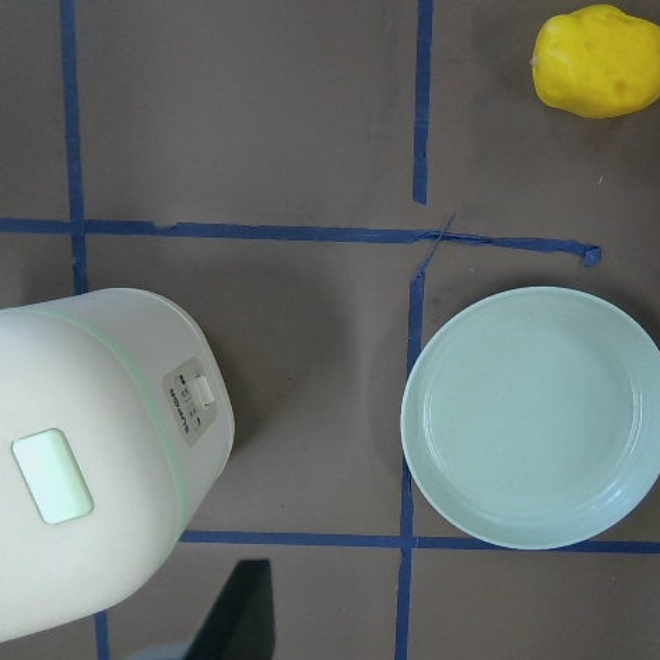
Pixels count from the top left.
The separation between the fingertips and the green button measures 0.24 meters.
